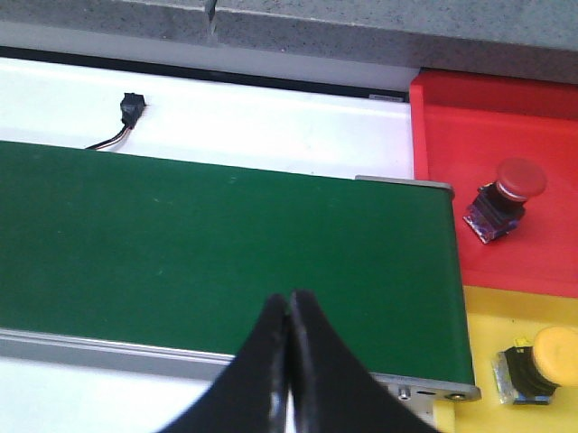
Rejecting the object shown higher in the frame, which of the yellow button at pixel (556,342) or the red button at pixel (520,178) would be chosen? Answer in JSON.
=> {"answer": "the yellow button"}
To centre the yellow tray at pixel (502,316) in a zoomed-in view, which direction should the image itself be dragged, left or right? Answer in JSON.
=> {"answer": "left"}
